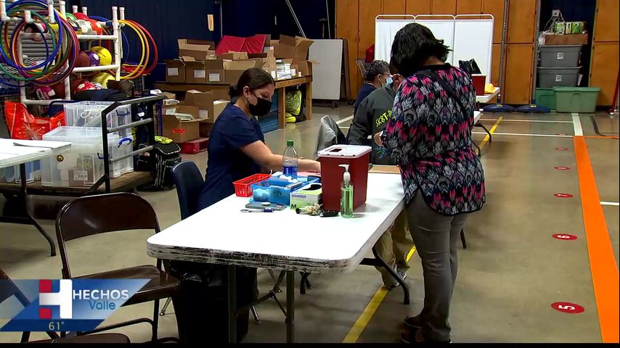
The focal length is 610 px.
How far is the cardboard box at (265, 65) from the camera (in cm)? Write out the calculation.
Endpoints: (255, 64), (276, 64)
Physical size: about 31.8 cm
Size in the image = 276 - 255 = 21 px
Depth = focal length * physical size / size in the image = 610 * 31.8 / 21 = 923.7 cm
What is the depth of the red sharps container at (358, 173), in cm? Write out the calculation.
Endpoints: (338, 144), (338, 211)
Physical size: about 28.3 cm
Size in the image = 211 - 144 = 67 px
Depth = focal length * physical size / size in the image = 610 * 28.3 / 67 = 257.7 cm
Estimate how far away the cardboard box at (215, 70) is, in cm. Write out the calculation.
Endpoints: (214, 59), (214, 83)
Physical size: about 34.8 cm
Size in the image = 83 - 59 = 24 px
Depth = focal length * physical size / size in the image = 610 * 34.8 / 24 = 884.5 cm
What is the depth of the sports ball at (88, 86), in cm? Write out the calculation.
Endpoints: (76, 90), (99, 87)
Physical size: about 24.6 cm
Size in the image = sqrt((99 - 76)^2 + (90 - 87)^2) = 23 px
Depth = focal length * physical size / size in the image = 610 * 24.6 / 23 = 652.4 cm
